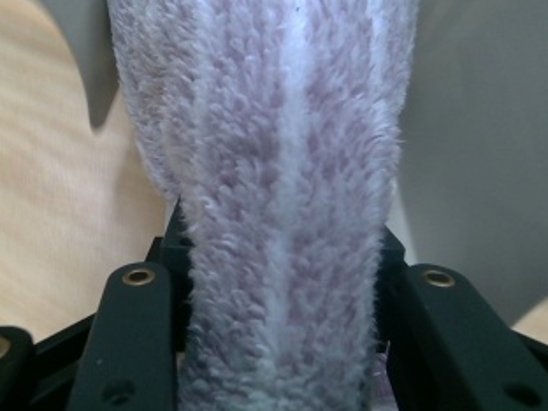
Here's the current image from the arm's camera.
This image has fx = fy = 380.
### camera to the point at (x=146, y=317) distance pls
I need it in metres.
0.06

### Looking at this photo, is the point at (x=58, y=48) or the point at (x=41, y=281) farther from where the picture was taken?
point at (x=58, y=48)

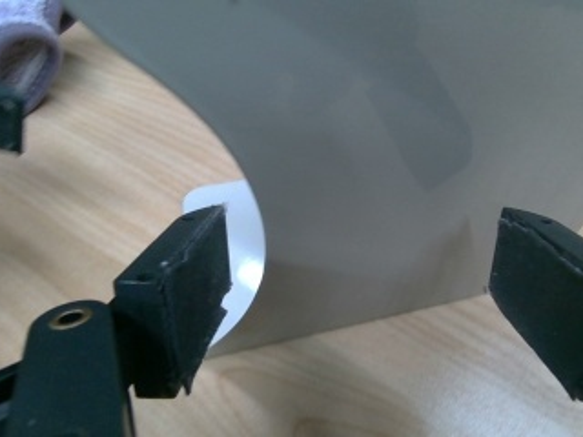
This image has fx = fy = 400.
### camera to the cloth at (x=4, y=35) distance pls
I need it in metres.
0.21

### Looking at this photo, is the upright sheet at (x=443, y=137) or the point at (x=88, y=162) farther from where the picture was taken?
point at (x=88, y=162)

